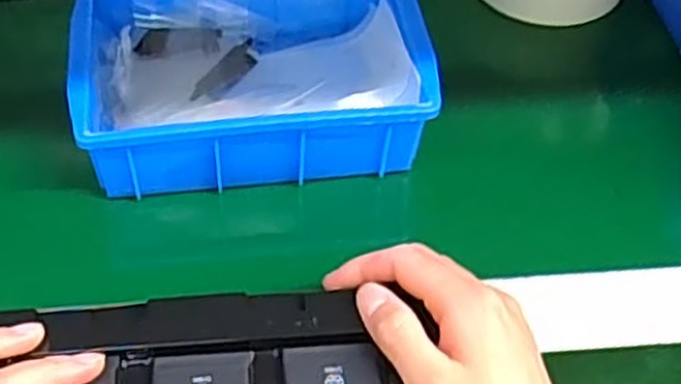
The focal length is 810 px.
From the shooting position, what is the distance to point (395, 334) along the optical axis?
1.170 feet

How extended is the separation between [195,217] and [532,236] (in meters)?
0.31

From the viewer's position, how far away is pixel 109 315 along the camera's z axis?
1.248 feet

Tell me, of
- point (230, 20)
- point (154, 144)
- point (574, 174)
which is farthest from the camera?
point (574, 174)

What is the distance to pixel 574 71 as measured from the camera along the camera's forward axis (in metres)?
0.64

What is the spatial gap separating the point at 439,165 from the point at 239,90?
0.896ft

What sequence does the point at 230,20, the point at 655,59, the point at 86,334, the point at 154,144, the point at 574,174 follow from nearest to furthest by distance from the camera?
the point at 86,334
the point at 154,144
the point at 230,20
the point at 655,59
the point at 574,174

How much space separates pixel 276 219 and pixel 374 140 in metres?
0.08

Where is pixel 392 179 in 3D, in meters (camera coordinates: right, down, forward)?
(0.030, -0.008, 0.494)

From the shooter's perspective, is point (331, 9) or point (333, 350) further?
point (331, 9)

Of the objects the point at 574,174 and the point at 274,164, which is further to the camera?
the point at 574,174

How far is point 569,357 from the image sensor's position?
42.4 centimetres

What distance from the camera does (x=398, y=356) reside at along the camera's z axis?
0.35 m

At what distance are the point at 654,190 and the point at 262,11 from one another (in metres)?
0.31

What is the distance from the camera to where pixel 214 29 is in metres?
0.52

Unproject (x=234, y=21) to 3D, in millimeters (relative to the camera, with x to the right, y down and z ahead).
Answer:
(-69, -111, 520)

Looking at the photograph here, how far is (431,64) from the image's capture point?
45.4 cm

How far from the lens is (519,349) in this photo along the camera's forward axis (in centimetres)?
35.8

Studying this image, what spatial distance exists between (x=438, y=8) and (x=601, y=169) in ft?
0.59

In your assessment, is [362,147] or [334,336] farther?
[362,147]

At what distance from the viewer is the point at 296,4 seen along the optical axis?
1.746ft

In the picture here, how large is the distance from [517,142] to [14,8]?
1.443ft

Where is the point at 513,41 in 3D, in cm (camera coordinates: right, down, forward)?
(13.7, -12.0, 66.5)
